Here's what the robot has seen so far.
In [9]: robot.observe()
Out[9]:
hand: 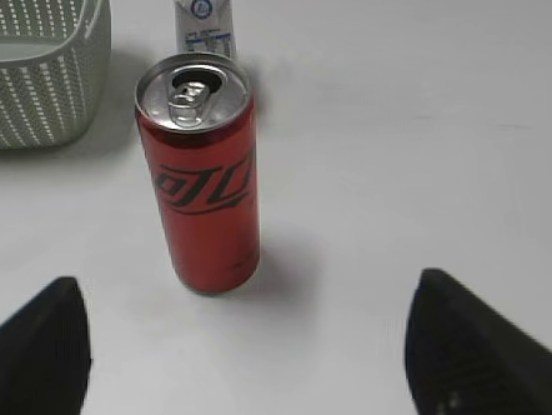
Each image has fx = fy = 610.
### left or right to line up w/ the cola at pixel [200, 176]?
left

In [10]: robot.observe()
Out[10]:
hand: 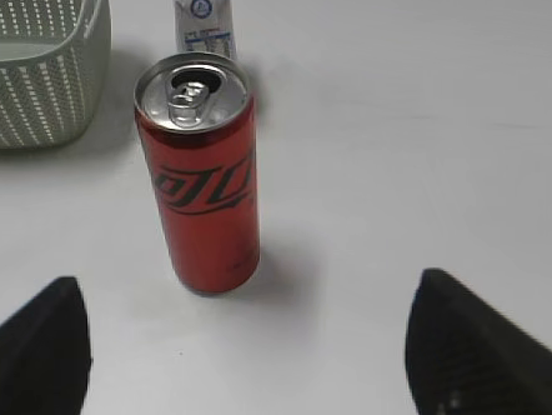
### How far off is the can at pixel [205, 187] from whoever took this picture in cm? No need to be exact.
about 28 cm

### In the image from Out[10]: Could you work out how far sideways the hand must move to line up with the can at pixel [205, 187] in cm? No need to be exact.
left by 2 cm

